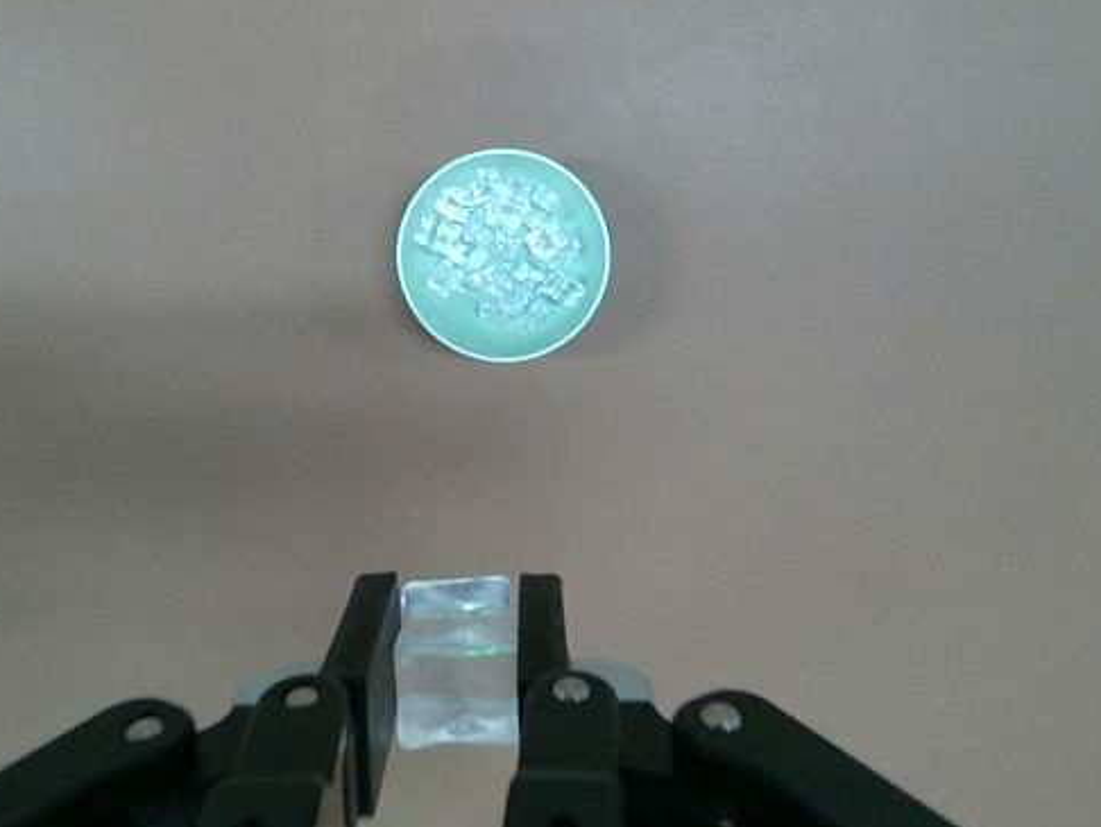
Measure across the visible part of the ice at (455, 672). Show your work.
Physical size ≈ 2.5 cm
Edges: (452, 580), (458, 741)
Apparent size = √((458 - 452)² + (741 - 580)²) = 161 px
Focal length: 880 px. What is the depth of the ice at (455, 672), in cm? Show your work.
Depth = focal length · physical size / apparent size = 880 · 2.5 / 161 = 13.7 cm
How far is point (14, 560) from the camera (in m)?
0.656
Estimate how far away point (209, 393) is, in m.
0.630
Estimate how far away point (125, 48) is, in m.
0.596
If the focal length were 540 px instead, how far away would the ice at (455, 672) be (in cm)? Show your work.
Depth = focal length · physical size / apparent size = 540 · 2.5 / 161 = 8.4 cm
